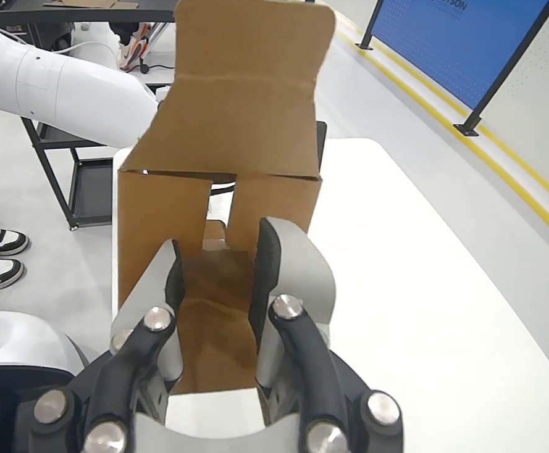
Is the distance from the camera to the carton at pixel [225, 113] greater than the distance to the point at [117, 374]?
yes
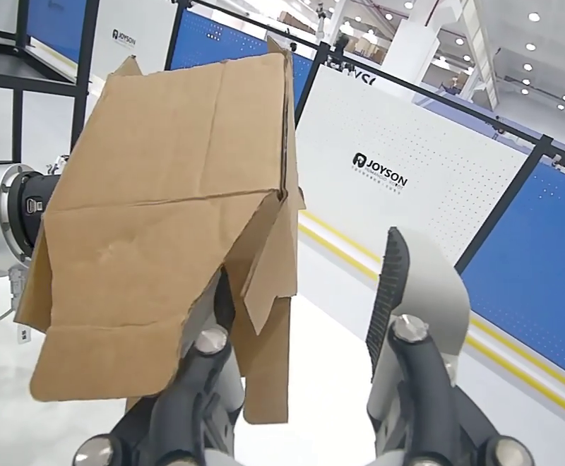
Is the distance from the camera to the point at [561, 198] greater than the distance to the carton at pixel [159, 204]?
yes
